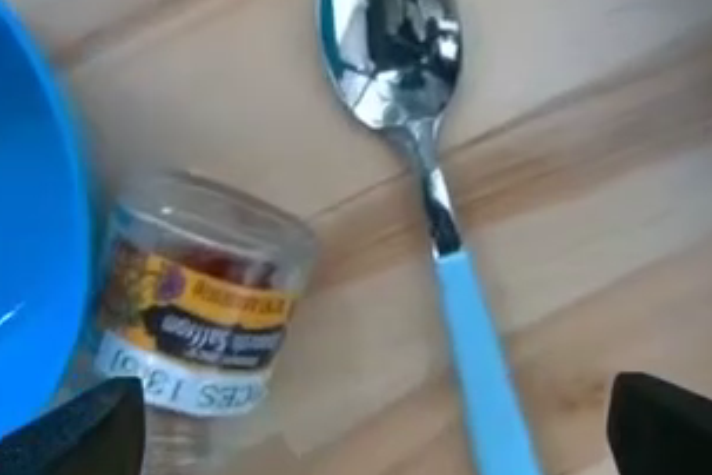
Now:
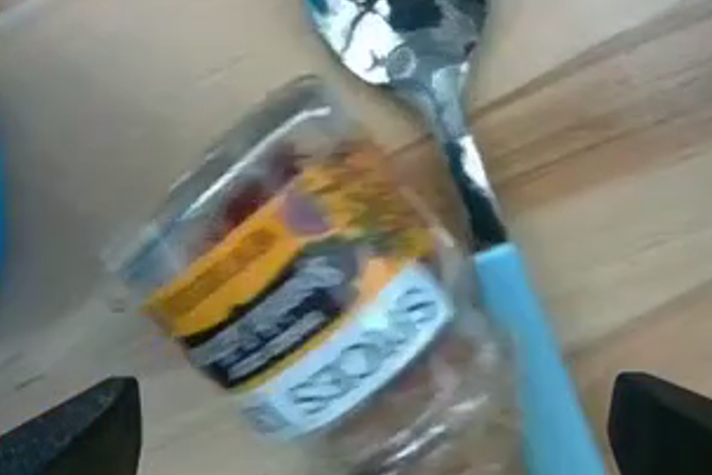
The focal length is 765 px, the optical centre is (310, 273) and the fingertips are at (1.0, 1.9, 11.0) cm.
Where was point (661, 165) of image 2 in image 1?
[581, 193]
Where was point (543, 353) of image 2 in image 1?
[483, 336]
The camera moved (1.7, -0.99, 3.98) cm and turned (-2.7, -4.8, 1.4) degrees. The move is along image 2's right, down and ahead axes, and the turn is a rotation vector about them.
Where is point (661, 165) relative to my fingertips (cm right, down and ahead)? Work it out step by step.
Same point in image 1: (581, 193)
Lens distortion: small
Corrected for the turn = (581, 193) rotated by (2.7, 4.8, -1.4) degrees = (655, 145)
Disparity in y = 145 - 165 = -20 px
Pixels from centre = 145 - 273 = -128 px
Depth = (focal length * move down - pixels from centre * move ahead) / disparity = (765 * (-0.99) - (-128) * 3.98) / (-20) = (-757.35 - (-509.44)) / (-20) = -247.91 / (-20) = 12.4 cm
Right of the camera = (x - centre x) * depth / focal length = (661 - 310) * 12.4 / 765 = 5.7 cm
Down from the camera = (y - centre y) * depth / focal length = (165 - 273) * 12.4 / 765 = -1.8 cm
From the fingertips = (right, down, depth) - fingertips = (5.7, -1.8, 12.4) - (1.0, 1.9, 11.0) = (4.7, -3.7, 1.4) cm
Is that point where the fingertips would close? no
